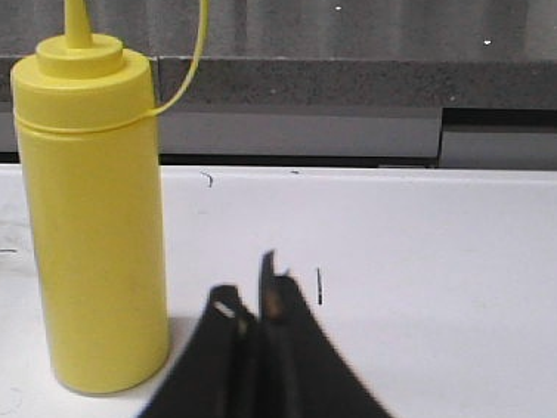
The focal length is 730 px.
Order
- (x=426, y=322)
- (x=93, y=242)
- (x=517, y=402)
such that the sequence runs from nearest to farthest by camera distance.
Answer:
(x=93, y=242), (x=517, y=402), (x=426, y=322)

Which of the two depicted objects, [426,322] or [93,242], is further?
[426,322]

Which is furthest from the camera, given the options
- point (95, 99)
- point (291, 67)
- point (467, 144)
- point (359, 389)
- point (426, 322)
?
point (467, 144)

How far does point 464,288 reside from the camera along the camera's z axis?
0.460 metres

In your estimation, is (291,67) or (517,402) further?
(291,67)

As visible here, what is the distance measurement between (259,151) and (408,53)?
145 mm

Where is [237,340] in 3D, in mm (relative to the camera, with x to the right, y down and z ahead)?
(-5, 16, 94)

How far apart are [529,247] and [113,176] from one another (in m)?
0.306

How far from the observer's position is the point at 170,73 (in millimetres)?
559

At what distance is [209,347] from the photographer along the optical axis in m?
0.092

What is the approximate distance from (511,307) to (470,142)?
19.2cm

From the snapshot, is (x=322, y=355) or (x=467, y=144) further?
(x=467, y=144)

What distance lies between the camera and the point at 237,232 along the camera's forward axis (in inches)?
20.20

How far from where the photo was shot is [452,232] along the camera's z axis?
51.7 cm

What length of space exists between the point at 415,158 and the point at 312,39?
132 millimetres

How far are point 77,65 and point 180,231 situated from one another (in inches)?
8.97

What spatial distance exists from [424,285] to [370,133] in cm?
17.4

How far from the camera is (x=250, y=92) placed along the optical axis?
56.6 centimetres

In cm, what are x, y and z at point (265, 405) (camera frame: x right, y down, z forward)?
(-0.2, 2.5, 9.6)

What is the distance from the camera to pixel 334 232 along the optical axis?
0.515 metres

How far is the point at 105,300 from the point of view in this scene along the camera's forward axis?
346mm

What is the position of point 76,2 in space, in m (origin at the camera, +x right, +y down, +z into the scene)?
(-0.086, -0.088, 0.300)

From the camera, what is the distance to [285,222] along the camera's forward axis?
52.6 cm
